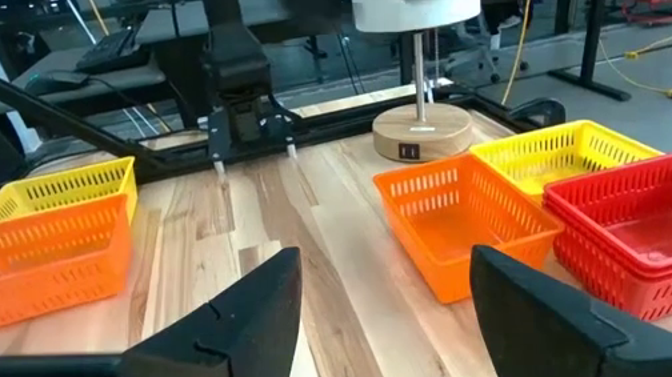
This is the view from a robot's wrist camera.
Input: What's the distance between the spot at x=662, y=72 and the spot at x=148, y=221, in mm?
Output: 3667
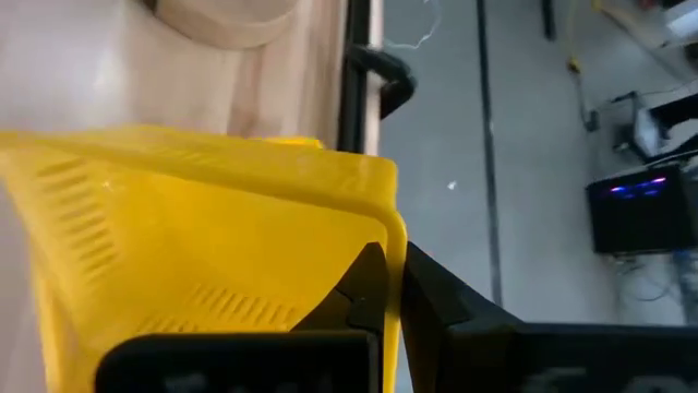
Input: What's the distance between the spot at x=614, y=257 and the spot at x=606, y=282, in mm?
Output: 173
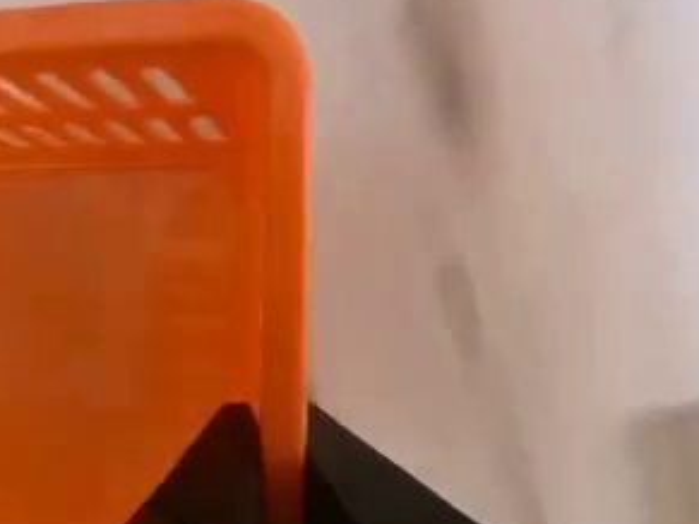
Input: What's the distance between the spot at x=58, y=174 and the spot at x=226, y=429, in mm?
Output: 77
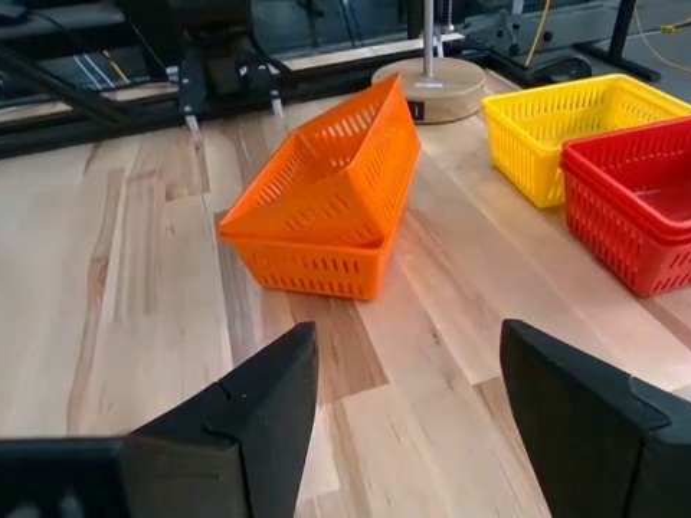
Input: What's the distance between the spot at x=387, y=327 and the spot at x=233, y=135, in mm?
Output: 349
